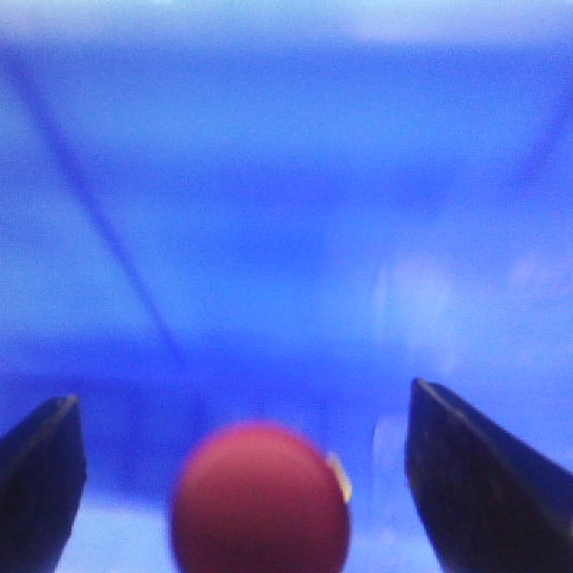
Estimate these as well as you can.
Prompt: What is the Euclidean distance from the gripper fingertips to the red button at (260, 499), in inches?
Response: 0.7 inches

